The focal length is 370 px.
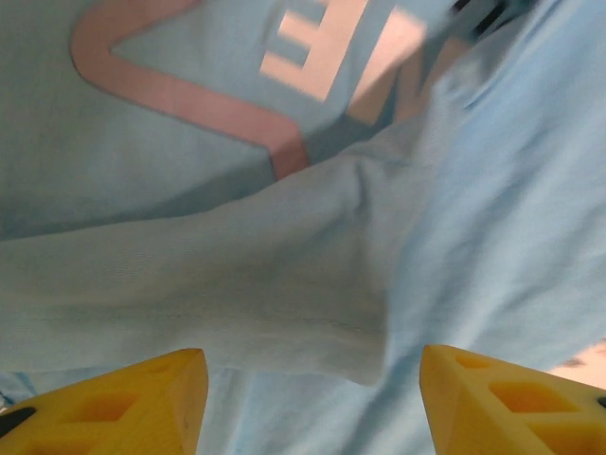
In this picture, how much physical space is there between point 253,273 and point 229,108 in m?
0.06

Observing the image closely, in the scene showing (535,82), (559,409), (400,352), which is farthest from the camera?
(400,352)

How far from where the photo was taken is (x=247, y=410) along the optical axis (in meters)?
0.14

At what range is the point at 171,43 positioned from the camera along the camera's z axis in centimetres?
11.7

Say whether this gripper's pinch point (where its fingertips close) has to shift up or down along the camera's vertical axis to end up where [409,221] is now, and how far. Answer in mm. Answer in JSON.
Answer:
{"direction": "up", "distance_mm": 37}

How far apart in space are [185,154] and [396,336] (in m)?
0.10

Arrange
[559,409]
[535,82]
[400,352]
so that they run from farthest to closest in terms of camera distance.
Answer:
[400,352] > [535,82] > [559,409]

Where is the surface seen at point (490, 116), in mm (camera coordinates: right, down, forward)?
(57, -35, 113)

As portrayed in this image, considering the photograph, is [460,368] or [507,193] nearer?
[460,368]

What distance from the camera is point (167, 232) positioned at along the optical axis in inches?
5.14

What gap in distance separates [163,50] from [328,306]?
0.10 metres

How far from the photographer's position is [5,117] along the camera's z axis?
12.7cm

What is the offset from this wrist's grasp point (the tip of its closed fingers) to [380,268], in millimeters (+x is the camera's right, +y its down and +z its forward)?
(24, -20, 33)

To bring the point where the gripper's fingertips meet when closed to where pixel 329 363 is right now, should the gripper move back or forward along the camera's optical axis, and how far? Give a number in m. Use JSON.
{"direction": "forward", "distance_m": 0.042}

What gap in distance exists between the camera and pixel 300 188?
0.401 feet

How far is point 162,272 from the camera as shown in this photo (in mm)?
134

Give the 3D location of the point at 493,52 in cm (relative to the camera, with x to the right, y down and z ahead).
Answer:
(5.5, -5.2, 10.8)

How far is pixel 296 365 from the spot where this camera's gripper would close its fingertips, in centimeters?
4.7

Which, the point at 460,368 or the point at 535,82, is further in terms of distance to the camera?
the point at 535,82

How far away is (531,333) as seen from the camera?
0.415 feet

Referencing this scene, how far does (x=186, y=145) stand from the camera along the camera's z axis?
12.4 cm

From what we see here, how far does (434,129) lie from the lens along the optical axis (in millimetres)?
110

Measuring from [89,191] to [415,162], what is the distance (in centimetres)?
11.2

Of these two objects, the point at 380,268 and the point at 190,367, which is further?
the point at 380,268

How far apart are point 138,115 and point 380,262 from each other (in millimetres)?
95

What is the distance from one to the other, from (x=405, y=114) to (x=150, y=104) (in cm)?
8.4

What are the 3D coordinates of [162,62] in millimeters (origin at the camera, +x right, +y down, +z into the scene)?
(-47, -54, 119)
